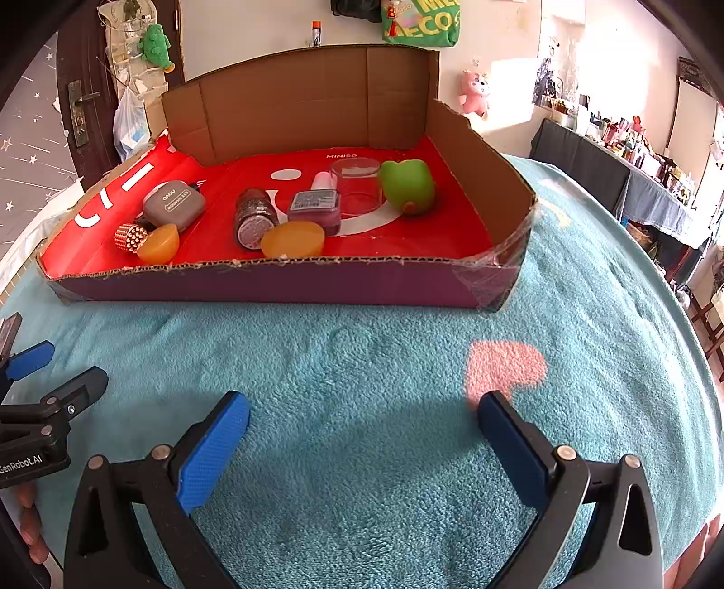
Q1. From the camera, how far is the spot at pixel (415, 205)?
A1. about 18 cm

Q2. How much farther from the camera is the spot at pixel (344, 196) than the spot at pixel (207, 474)?
A2. about 15 cm

Q3. How far is the spot at pixel (328, 466) from me, looking through this camera?
A3. about 10 cm

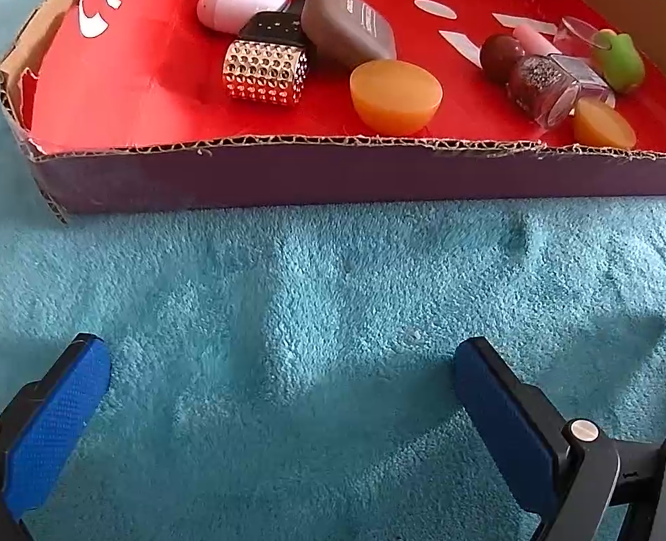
Q4. From the camera, how far is the spot at pixel (330, 368)?
A4. about 11 cm

Q5. How much farther from the camera is the spot at pixel (303, 267) than the spot at pixel (253, 471)?
A5. about 3 cm

Q6. How far is the spot at pixel (46, 302) from me, looking through this camera?
A6. about 11 cm

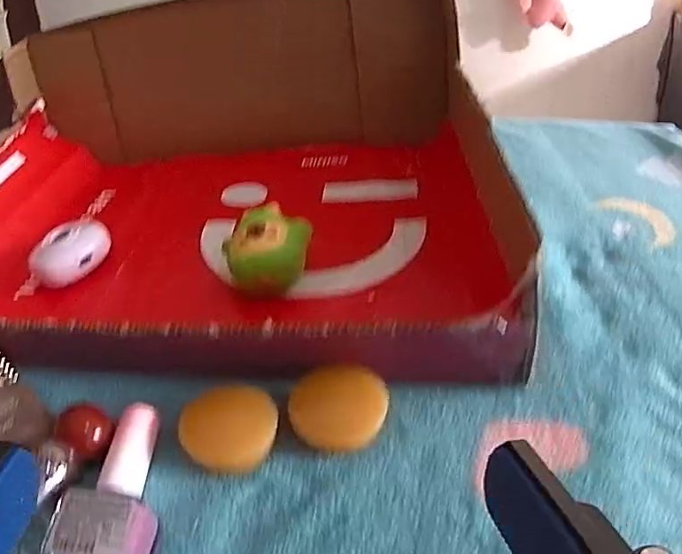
Q7. From the camera, how far is the spot at pixel (342, 50)?
A7. about 39 cm

Q8. How much farther from the camera is the spot at pixel (117, 165) than the spot at pixel (155, 472)?
A8. about 26 cm

Q9. How far is the spot at pixel (290, 137) from me, looking through this camera?
A9. about 43 cm

